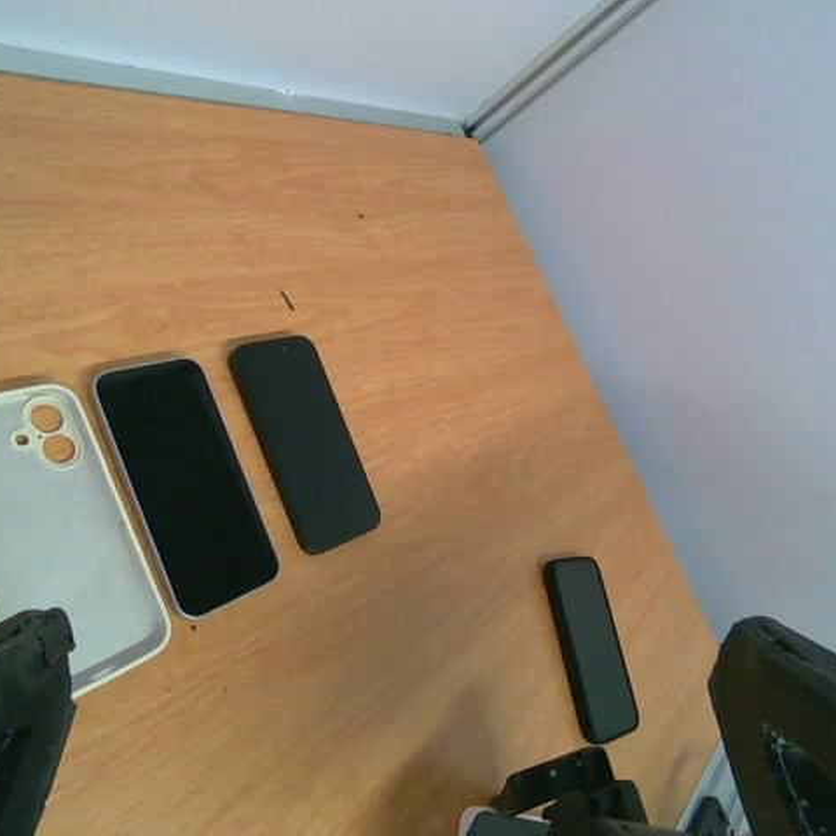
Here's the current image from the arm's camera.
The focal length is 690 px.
So how long's the black phone near [191, 491] (cm)?
14.4 centimetres.

The phone case near [39, 520] and the dark phone near [606, 705]: which is further from the camera?
The dark phone.

Compute the depth of the black phone near [191, 491] in camera coordinates. In cm, please.
39.0 centimetres.

